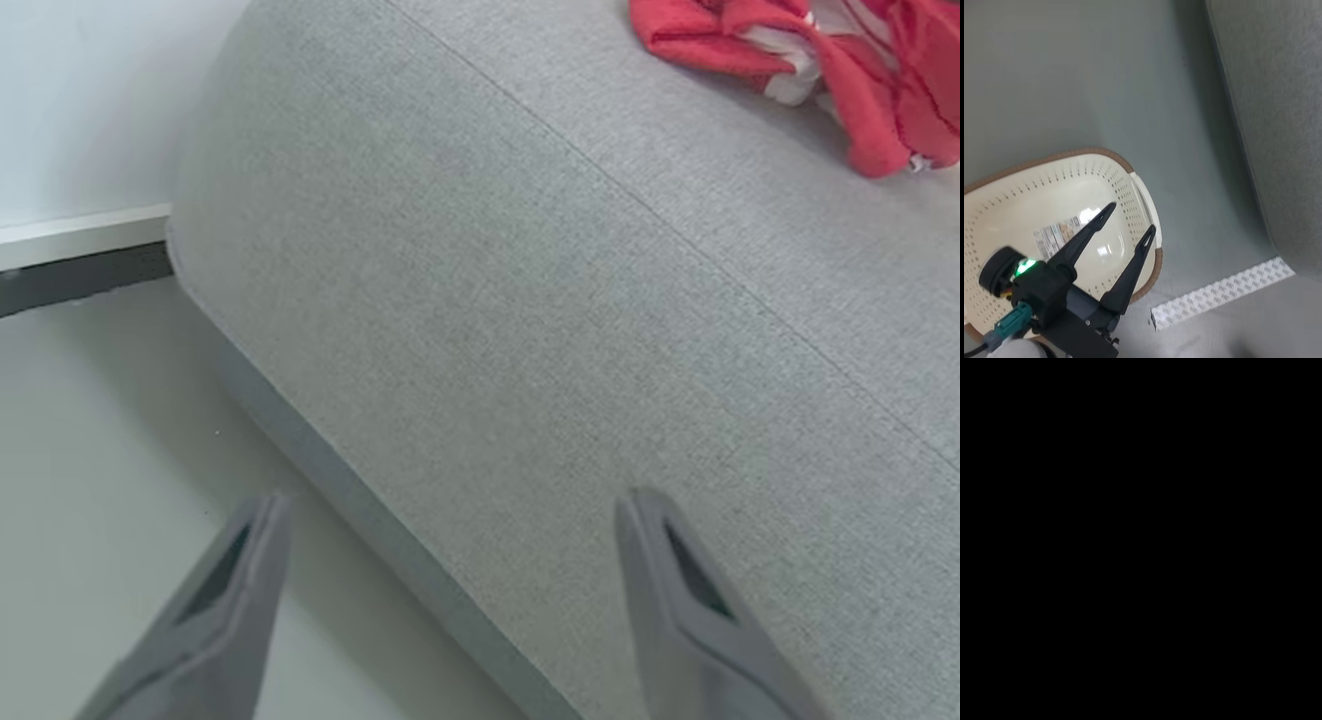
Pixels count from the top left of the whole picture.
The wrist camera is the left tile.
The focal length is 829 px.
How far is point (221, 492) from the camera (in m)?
0.534
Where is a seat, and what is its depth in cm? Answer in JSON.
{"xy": [713, 321], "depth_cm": 34.4}
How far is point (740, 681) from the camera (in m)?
0.089
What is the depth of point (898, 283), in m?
0.359
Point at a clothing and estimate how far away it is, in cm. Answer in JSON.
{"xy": [844, 20], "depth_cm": 40.4}
